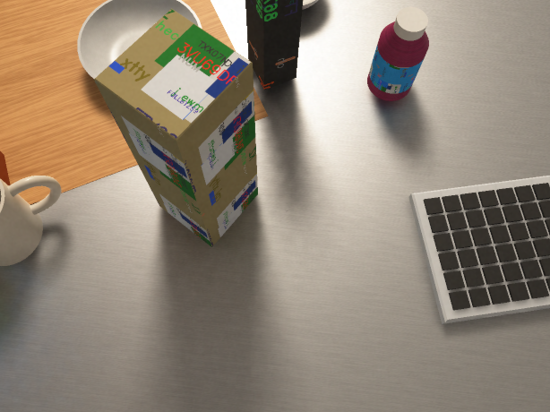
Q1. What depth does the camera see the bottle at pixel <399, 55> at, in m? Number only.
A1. 0.521

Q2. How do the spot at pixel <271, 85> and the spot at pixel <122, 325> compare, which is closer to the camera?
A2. spot at pixel <122, 325>

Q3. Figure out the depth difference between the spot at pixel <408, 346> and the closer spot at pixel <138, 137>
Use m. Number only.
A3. 0.121

